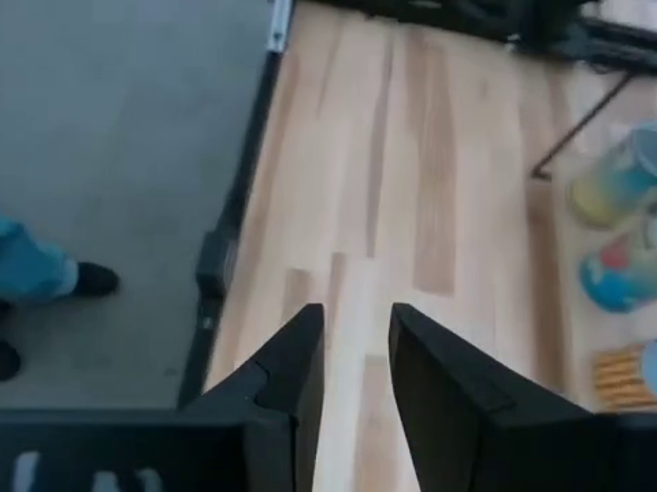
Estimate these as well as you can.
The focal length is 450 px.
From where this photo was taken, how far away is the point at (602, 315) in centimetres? 44.5
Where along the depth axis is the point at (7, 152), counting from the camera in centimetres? 140.5
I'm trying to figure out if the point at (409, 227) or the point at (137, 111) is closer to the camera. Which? point at (409, 227)
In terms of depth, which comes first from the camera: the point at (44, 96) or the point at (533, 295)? point at (533, 295)
